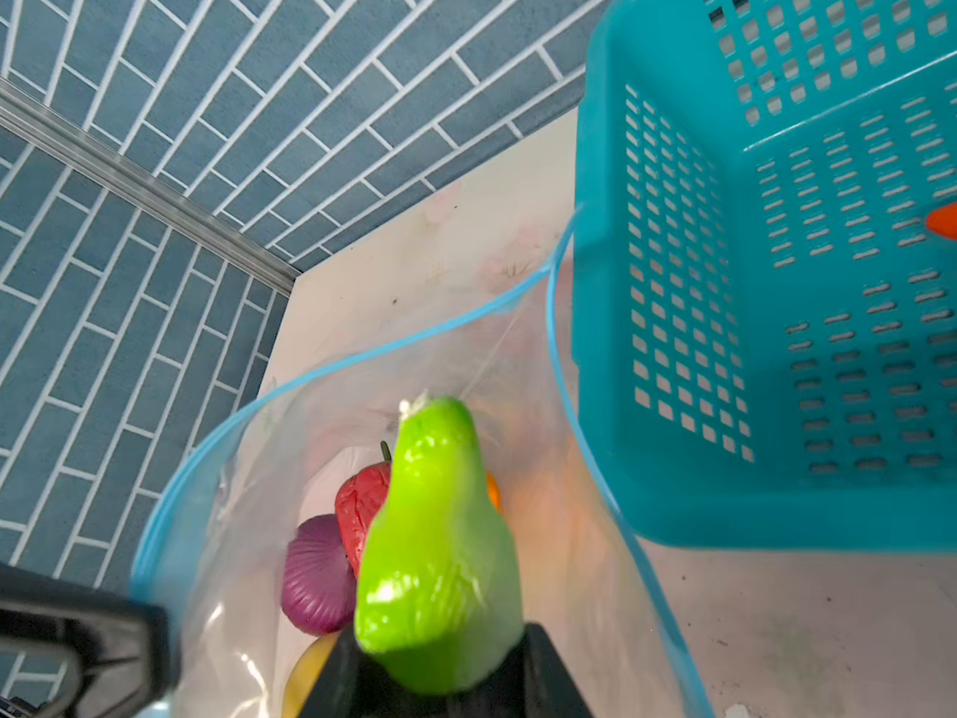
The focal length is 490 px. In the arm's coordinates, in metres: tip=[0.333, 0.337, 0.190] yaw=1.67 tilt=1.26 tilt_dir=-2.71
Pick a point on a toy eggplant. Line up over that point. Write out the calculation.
Toy eggplant: at (436, 554)
Spot straight below the gripper: (747, 709)
Offset right in the picture ≈ 0.021 m (as if seen from straight overhead; perspective puts the point's pixel left of the landing spot)
Offset up in the picture ≈ 0.008 m
Picture right, in the arm's axes = (cos(yaw), sin(yaw)) = (cos(1.67), sin(1.67)) = (-0.099, 0.995)
Picture up, in the arm's axes = (-sin(yaw), cos(yaw)) = (-0.995, -0.099)
Move = offset right × picture right + offset up × picture up = 0.021 × (-0.099, 0.995) + 0.008 × (-0.995, -0.099) = (-0.010, 0.020) m
Goal = tip + move = (0.333, 0.337) + (-0.010, 0.020) = (0.323, 0.357) m
Length of the move = √((-0.010)² + 0.020²) = 0.022 m
Lined up already (within 0.02 m)? 0.022 ≥ 0.02, so no
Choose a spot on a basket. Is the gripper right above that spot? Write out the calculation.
Basket: at (861, 516)
Spot straight below the gripper: (747, 709)
Offset right in the picture ≈ 0.068 m
Offset up in the picture ≈ 0.026 m
Picture right, in the arm's axes = (cos(yaw), sin(yaw)) = (cos(1.67), sin(1.67)) = (-0.099, 0.995)
Picture up, in the arm's axes = (-sin(yaw), cos(yaw)) = (-0.995, -0.099)
Move = offset right × picture right + offset up × picture up = 0.068 × (-0.099, 0.995) + 0.026 × (-0.995, -0.099) = (-0.033, 0.065) m
Goal = tip + move = (0.333, 0.337) + (-0.033, 0.065) = (0.300, 0.402) m
Length of the move = √((-0.033)² + 0.065²) = 0.073 m
Lined up (within 0.02 m)? 0.073 ≥ 0.02, so no
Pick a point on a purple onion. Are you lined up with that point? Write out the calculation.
Purple onion: at (320, 576)
Spot straight below the gripper: (747, 709)
Offset right in the picture ≈ -0.217 m
Offset up in the picture ≈ 0.081 m
Picture right, in the arm's axes = (cos(yaw), sin(yaw)) = (cos(1.67), sin(1.67)) = (-0.099, 0.995)
Picture up, in the arm's axes = (-sin(yaw), cos(yaw)) = (-0.995, -0.099)
Move = offset right × picture right + offset up × picture up = -0.217 × (-0.099, 0.995) + 0.081 × (-0.995, -0.099) = (-0.059, -0.224) m
Goal = tip + move = (0.333, 0.337) + (-0.059, -0.224) = (0.274, 0.113) m
Length of the move = √((-0.059)² + (-0.224)²) = 0.232 m
Lined up (within 0.02 m)? 0.232 ≥ 0.02, so no
